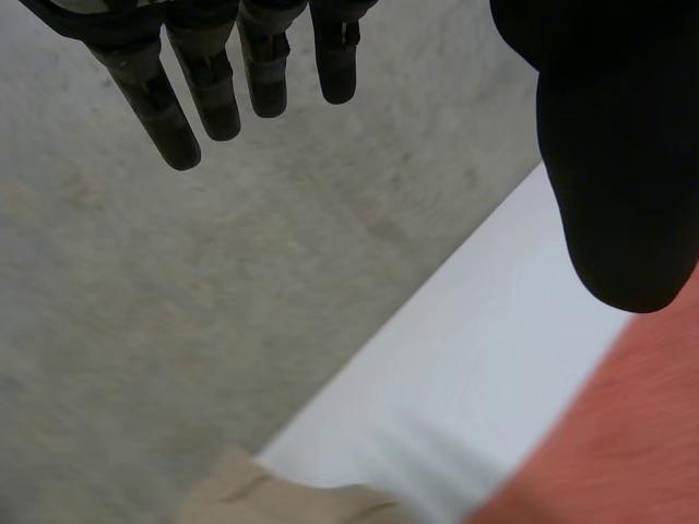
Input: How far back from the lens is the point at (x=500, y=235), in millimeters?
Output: 614 millimetres
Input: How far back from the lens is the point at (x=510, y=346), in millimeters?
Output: 384 millimetres
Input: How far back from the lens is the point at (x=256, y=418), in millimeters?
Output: 586 millimetres
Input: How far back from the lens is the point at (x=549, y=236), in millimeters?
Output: 504 millimetres
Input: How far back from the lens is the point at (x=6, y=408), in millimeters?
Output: 492 millimetres
